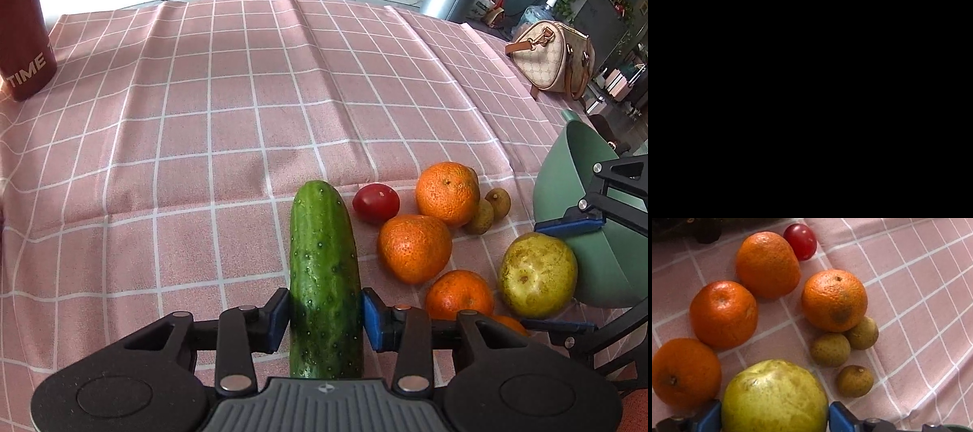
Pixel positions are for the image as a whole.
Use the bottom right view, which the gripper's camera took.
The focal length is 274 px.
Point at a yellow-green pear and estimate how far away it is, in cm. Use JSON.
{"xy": [774, 413], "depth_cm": 11.3}
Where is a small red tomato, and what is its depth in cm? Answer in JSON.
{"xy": [799, 241], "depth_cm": 18.8}
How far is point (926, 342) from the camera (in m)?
0.231
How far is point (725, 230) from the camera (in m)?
0.194
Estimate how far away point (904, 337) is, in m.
0.223
